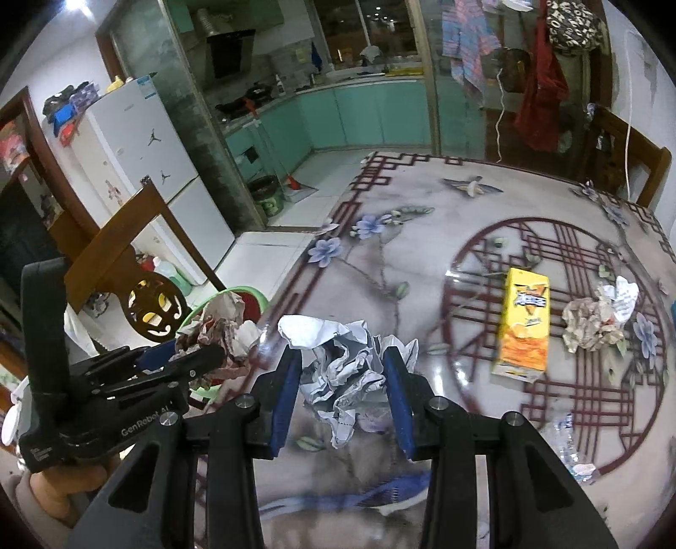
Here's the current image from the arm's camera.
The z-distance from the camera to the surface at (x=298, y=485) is 21 centimetres.
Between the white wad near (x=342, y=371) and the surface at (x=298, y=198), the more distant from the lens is the surface at (x=298, y=198).
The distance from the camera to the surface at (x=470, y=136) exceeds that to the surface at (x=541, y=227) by 56 centimetres.
